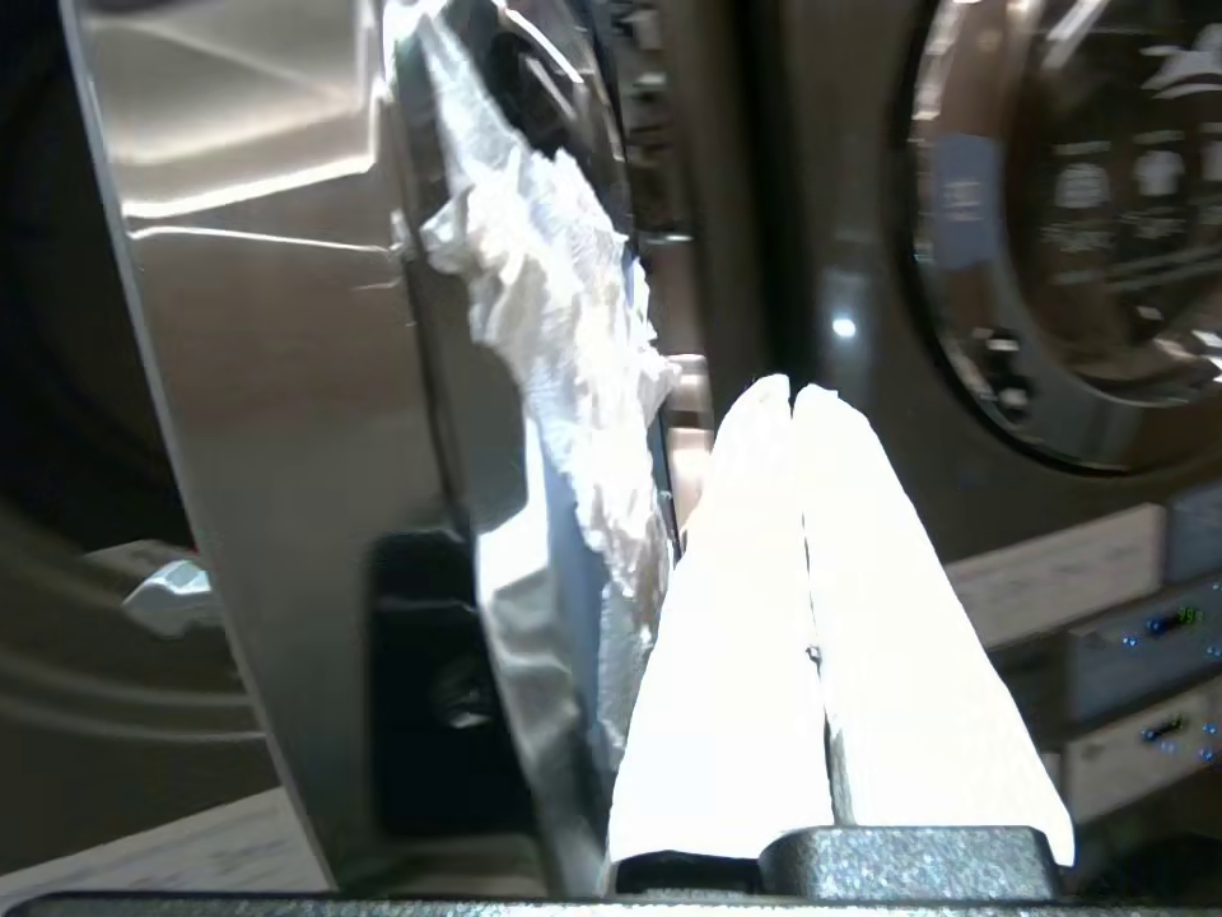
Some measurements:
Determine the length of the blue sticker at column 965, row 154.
0.095 m
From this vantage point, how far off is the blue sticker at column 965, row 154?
0.610 m
